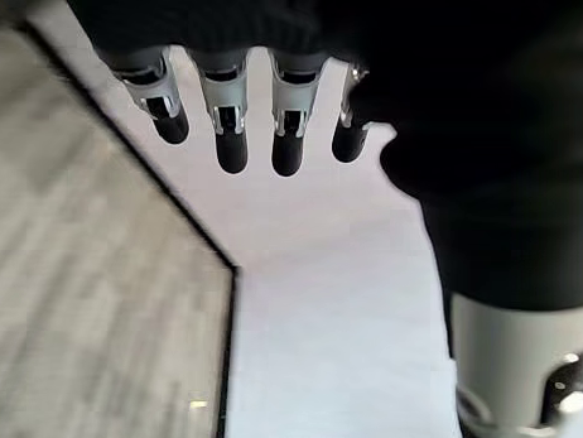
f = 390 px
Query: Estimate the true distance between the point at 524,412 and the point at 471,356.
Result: 0.016 meters
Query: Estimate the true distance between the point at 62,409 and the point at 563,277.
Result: 0.890 meters
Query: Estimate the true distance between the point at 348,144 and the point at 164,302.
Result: 1.089 meters
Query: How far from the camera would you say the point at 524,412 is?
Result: 0.080 meters
